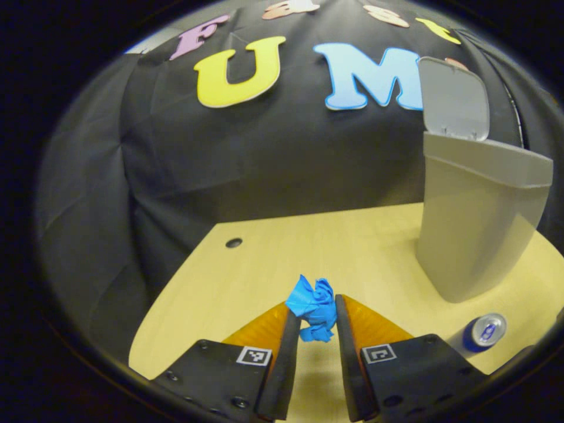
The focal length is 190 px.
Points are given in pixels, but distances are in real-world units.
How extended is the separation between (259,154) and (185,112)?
0.35 meters

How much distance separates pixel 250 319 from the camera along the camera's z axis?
30.1 centimetres

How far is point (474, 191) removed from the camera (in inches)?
5.76

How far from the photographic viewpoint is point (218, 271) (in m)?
0.46

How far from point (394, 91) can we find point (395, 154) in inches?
9.35

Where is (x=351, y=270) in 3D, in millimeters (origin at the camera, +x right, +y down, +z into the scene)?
(145, 145, 365)

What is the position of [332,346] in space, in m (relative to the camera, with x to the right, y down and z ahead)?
(0.067, 0.241, 0.214)

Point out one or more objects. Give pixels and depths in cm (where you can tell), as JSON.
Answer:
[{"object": "wooden table", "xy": [268, 264], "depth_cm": 44.8}, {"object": "pop can", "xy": [485, 332]}, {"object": "blue crumpled paper", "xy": [315, 306], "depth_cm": 11.5}, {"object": "grey bin", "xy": [479, 230]}]

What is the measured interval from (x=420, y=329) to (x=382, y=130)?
58.1cm

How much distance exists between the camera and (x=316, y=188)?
59.5cm

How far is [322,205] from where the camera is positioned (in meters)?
0.62

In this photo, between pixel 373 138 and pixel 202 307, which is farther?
pixel 373 138

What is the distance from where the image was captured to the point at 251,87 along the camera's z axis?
0.47 meters

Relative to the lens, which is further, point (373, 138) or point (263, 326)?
point (373, 138)

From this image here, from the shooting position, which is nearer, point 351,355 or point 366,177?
point 351,355

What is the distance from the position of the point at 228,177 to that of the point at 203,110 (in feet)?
0.95

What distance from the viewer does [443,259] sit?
0.23 metres

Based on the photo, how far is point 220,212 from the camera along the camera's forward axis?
2.266 feet
